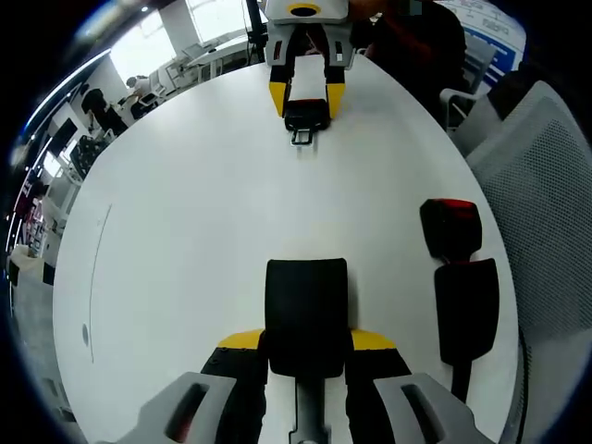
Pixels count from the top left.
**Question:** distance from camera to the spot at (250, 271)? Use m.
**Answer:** 0.145 metres

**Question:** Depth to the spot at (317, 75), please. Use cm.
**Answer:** 28.1 centimetres

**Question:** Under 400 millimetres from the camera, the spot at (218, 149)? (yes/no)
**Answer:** yes

